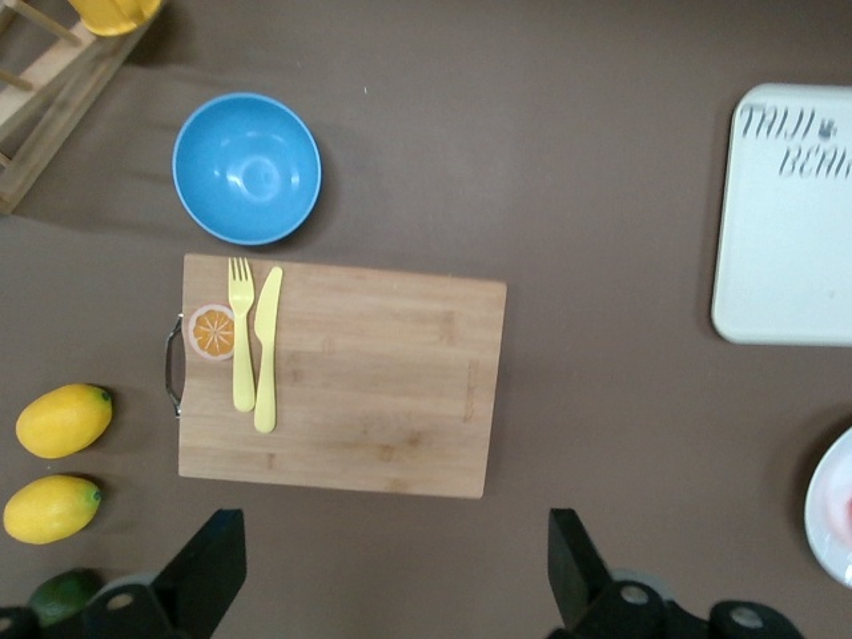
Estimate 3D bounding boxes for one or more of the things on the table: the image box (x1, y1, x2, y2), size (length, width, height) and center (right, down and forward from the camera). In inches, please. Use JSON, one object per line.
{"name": "yellow lemon", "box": [16, 383, 112, 459], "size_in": [3.1, 2.4, 2.2], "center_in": [-13.9, 3.8, 20.4]}
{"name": "blue bowl", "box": [172, 93, 321, 245], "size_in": [5.3, 5.1, 1.9], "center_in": [-6.6, -5.6, 19.7]}

